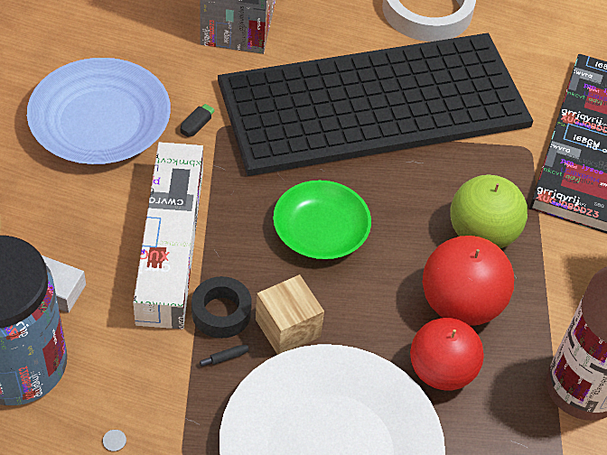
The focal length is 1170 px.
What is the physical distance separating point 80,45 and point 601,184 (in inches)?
21.95

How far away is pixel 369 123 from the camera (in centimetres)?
118.0

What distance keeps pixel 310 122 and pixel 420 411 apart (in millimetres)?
332

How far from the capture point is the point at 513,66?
126.5 centimetres

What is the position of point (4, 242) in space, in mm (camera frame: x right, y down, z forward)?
(-237, 12, 920)

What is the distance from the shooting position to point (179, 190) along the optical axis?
108.6 cm

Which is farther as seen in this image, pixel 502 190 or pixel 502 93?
pixel 502 93

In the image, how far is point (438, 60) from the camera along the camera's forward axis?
1239 mm

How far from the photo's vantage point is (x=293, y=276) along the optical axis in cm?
108.4

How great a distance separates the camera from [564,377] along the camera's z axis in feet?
3.253

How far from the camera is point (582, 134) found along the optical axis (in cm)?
119.0

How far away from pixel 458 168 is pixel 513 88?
0.387 feet

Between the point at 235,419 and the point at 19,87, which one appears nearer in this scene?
the point at 235,419

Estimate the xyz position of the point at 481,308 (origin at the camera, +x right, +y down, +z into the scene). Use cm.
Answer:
(15.4, 7.0, 101.7)

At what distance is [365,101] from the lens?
1.197 meters

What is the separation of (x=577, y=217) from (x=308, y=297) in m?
0.294

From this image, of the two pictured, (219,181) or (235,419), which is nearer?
(235,419)
